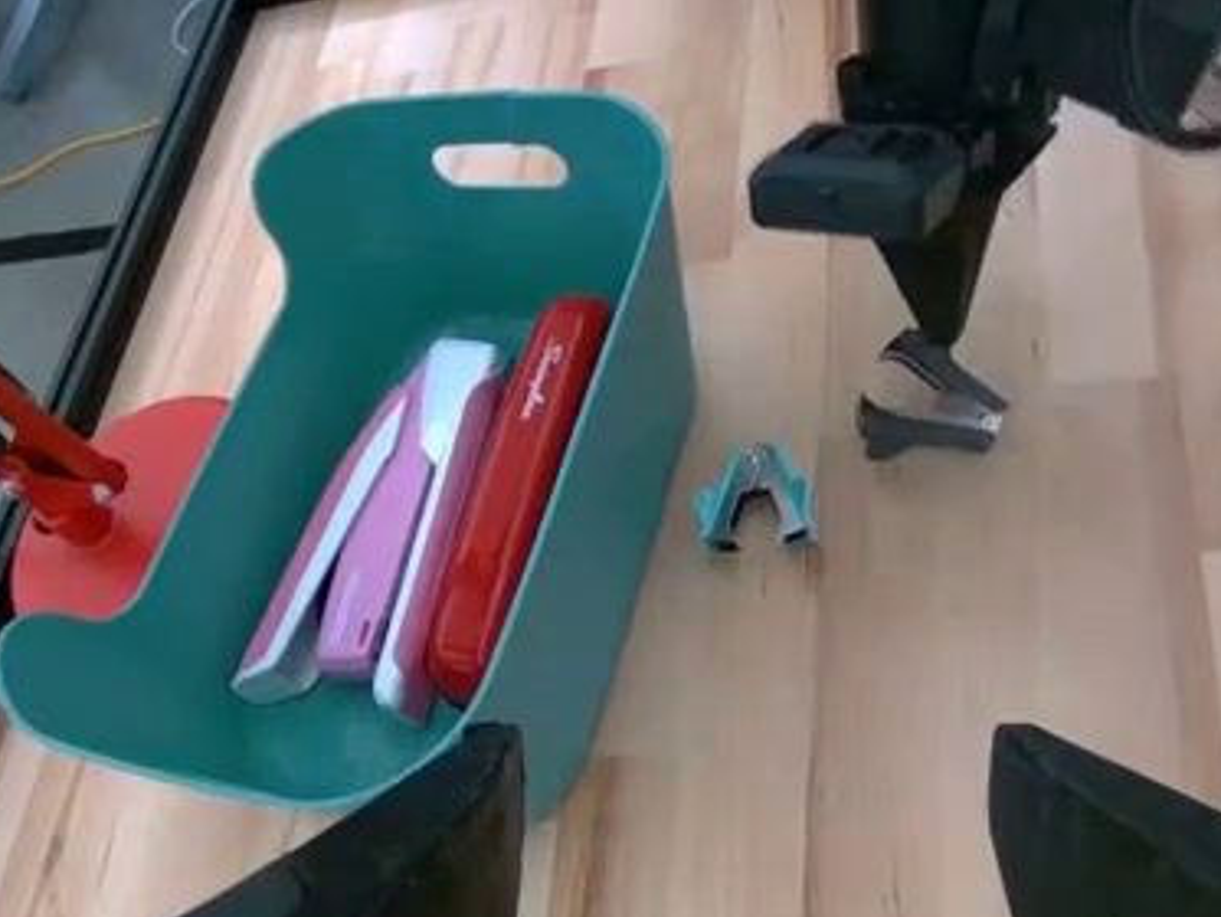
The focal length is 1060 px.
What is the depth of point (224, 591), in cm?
42.5
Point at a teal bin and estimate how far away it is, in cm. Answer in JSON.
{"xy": [423, 257], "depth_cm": 47.2}
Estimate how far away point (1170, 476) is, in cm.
39.7
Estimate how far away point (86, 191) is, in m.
2.180
